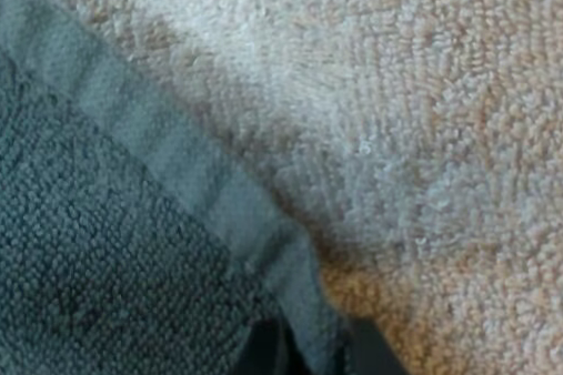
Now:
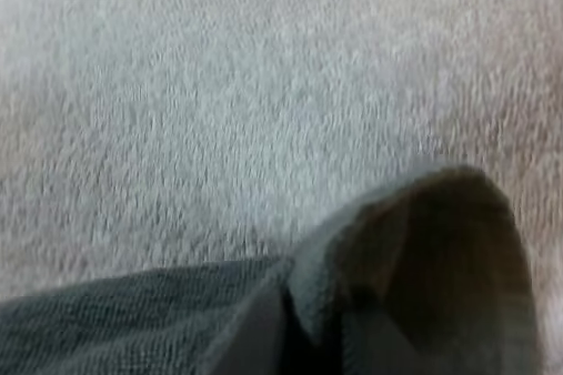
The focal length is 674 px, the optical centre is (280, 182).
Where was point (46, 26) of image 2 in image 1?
out of view
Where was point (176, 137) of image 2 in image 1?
out of view
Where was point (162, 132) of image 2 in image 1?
out of view
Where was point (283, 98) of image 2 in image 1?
out of view
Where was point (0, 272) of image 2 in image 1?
out of view
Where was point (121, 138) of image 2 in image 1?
out of view
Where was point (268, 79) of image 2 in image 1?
out of view
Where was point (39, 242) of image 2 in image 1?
out of view
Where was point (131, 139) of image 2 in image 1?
out of view
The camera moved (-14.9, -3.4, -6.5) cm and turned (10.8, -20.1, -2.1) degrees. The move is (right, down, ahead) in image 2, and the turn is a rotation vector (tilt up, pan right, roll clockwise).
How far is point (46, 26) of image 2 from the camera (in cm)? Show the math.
In image 1: out of view, so can't triangulate
Estimated depth: about 39.2 cm
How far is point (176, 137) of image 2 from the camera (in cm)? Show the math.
In image 1: out of view, so can't triangulate
Estimated depth: about 34.5 cm
